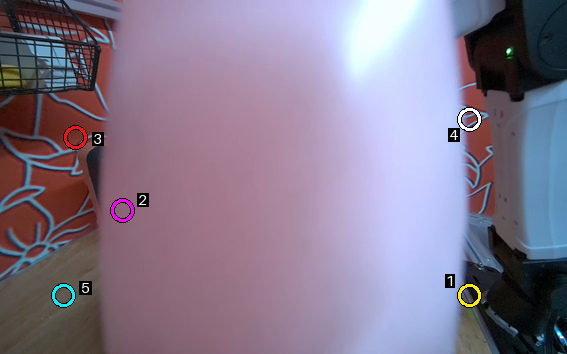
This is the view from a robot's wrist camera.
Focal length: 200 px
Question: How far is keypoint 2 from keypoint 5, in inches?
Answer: 15.1 inches

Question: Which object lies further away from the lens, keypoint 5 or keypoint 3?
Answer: Keypoint 3

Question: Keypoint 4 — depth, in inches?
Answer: 19.4 inches

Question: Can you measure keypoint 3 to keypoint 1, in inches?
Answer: 30.6 inches

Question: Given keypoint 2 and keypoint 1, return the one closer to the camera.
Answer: Keypoint 2

